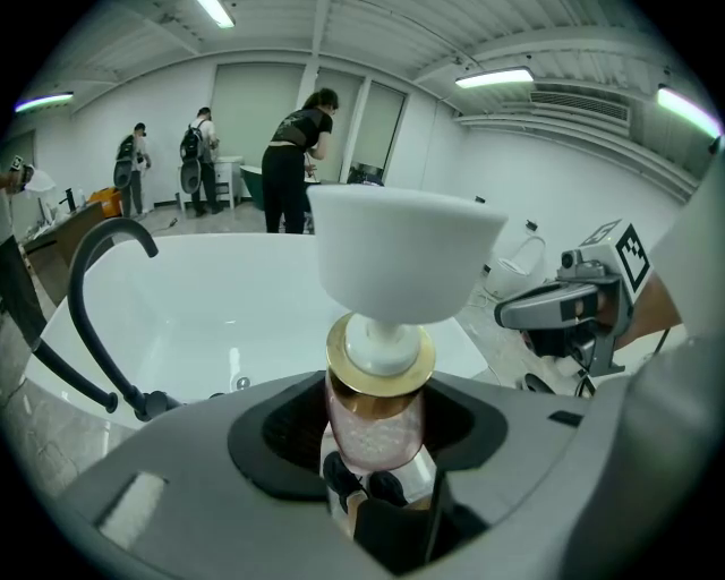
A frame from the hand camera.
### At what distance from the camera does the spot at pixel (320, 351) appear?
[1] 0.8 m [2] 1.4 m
[1]

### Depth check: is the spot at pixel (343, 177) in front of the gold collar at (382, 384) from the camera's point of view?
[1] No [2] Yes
[1]

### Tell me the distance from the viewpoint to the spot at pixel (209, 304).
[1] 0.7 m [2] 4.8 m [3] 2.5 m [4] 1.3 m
[1]

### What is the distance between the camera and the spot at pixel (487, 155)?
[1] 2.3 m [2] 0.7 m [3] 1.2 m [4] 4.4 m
[1]

